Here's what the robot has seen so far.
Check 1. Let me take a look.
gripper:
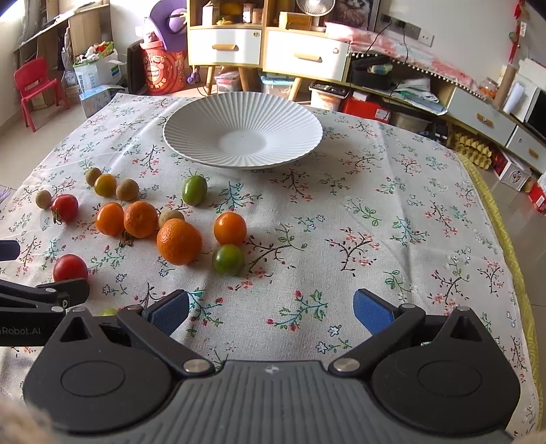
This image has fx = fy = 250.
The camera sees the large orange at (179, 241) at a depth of 19.5 cm.
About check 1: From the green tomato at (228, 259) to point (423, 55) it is 124.9 cm.
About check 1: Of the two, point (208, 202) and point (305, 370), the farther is point (208, 202).
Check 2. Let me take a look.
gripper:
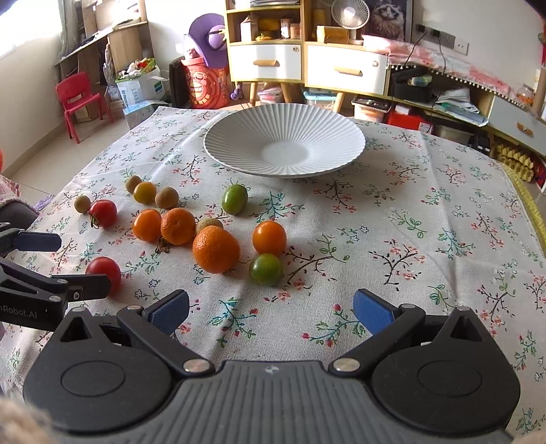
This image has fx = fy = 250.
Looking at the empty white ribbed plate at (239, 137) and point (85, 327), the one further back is the empty white ribbed plate at (239, 137).
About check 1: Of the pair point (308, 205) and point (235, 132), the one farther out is point (235, 132).
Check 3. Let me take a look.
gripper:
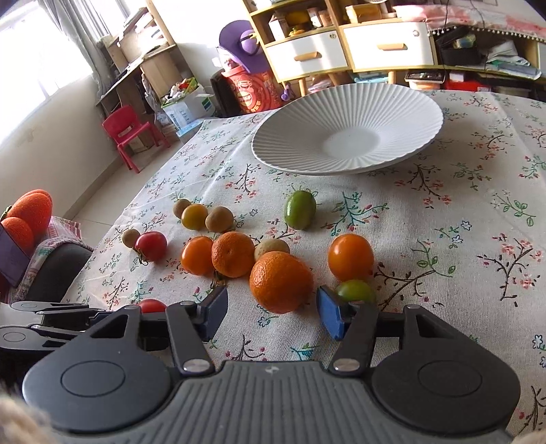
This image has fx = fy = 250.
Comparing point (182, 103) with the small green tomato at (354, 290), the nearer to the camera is the small green tomato at (354, 290).
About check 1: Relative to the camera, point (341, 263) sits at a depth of 22.9 cm.
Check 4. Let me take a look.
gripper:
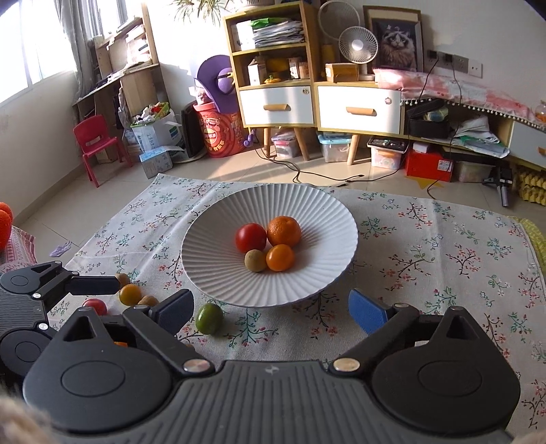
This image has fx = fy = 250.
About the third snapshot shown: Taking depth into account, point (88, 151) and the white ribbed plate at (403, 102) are 249.9 cm apart.
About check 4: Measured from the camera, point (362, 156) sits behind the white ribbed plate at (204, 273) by 87.1 cm.
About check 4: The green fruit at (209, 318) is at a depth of 23.8 cm.
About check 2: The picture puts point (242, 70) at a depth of 106.7 cm.
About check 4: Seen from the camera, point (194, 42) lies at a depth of 118.9 cm.
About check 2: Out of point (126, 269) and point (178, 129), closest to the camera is point (126, 269).
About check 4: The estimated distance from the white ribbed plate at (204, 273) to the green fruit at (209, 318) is 5.1 cm.
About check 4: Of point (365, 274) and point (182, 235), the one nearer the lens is point (365, 274).
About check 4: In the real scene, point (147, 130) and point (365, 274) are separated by 158.1 cm, point to point.
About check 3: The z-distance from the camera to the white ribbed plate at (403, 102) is 23.8 cm.
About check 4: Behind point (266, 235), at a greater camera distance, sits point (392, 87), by 49.0 cm.
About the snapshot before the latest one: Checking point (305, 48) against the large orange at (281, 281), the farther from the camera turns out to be point (305, 48).
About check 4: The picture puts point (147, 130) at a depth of 138.6 cm.
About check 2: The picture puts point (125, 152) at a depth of 39.8 cm.
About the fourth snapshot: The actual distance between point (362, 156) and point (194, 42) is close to 122.1 cm.
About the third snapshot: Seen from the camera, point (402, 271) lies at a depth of 14.7 cm.
